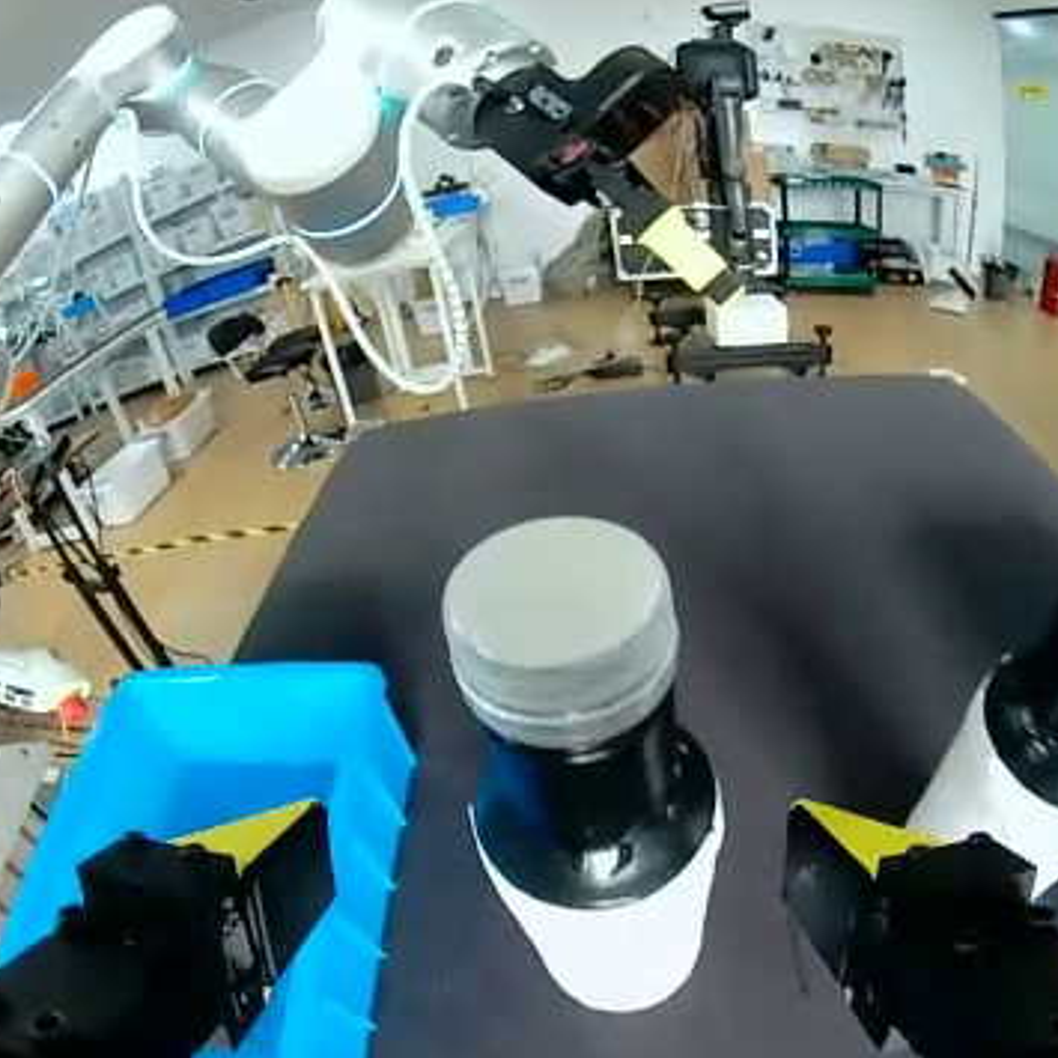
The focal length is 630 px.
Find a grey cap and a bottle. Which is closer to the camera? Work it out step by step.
Grey cap: pixel (555, 609), depth ≈ 9.9 cm
Bottle: pixel (1041, 773), depth ≈ 12.8 cm
Depths: 9.9 < 12.8
Answer: grey cap
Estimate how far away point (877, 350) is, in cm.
255.2
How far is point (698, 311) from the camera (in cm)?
253.5
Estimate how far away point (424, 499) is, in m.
0.509
